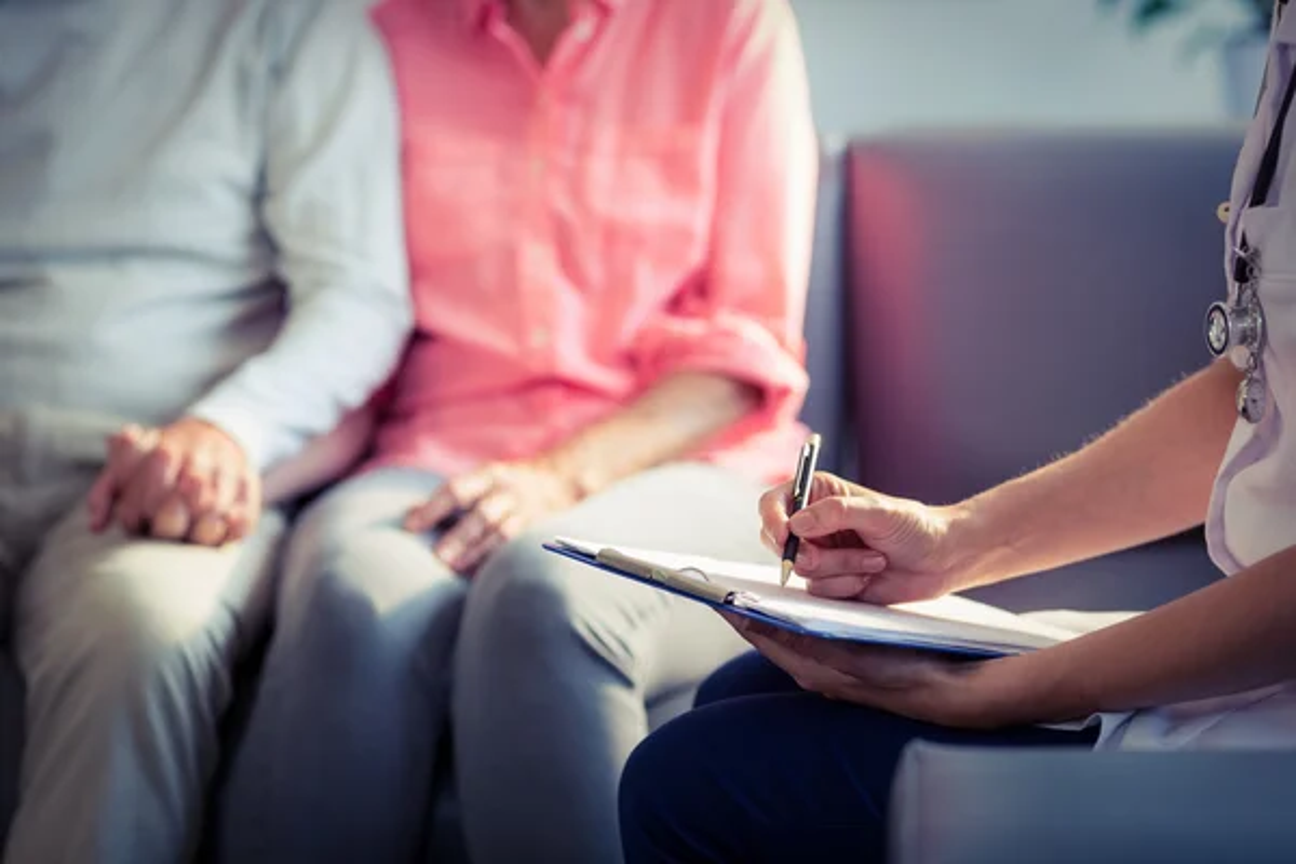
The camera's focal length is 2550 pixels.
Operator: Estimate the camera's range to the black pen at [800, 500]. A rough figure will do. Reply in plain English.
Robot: About 1.6 m.
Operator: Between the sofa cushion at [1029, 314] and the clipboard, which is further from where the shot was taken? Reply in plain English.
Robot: The sofa cushion is deeper.
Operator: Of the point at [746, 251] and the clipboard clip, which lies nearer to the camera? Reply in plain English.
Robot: Closer: the clipboard clip
